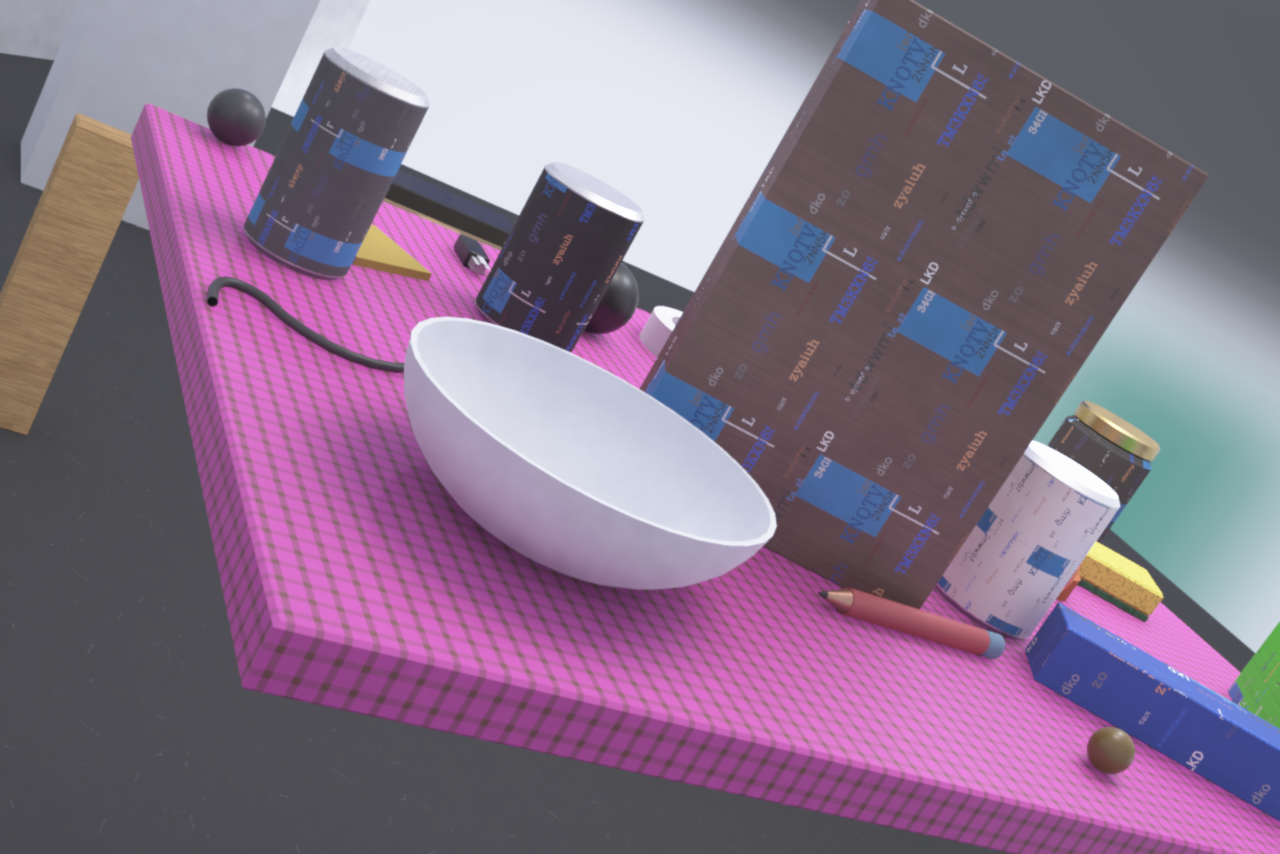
What's the distance to the plug @ [472, 255] from the camera position? (in centimetres)

105

Using depth, how far is the can @ [559, 256] from point [347, 457]? (in centimetres)

31

Tell me how far into the scene the can @ [559, 256] sits, measured from the camera. (in centimetres)

92

